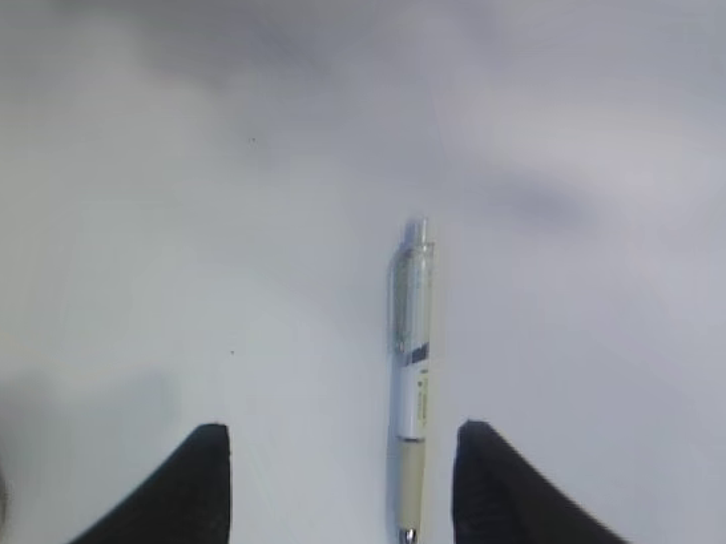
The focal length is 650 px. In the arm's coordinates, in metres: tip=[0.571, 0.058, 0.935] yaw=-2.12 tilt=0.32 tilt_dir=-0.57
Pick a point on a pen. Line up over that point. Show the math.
Pen: pixel (411, 385)
Where the gripper would land: (335, 351)
Gap right in the picture ≈ 0.032 m
Gap up in the picture ≈ -0.012 m
Picture right, in the arm's axes = (cos(yaw), sin(yaw)) = (cos(-2.12), sin(-2.12)) = (-0.522, -0.853)
Picture up, in the arm's axes = (-sin(yaw), cos(yaw)) = (0.853, -0.522)
Move = gap right × picture right + gap up × picture up = 0.032 × (-0.522, -0.853) + (-0.012) × (0.853, -0.522) = (-0.027, -0.021) m
New position = tip + move = (0.571, 0.058) + (-0.027, -0.021) = (0.544, 0.037) m
Length of the move = √((-0.027)² + (-0.021)²) = 0.034 m
Lined up already (within 0.02 m)? 0.034 ≥ 0.02, so no
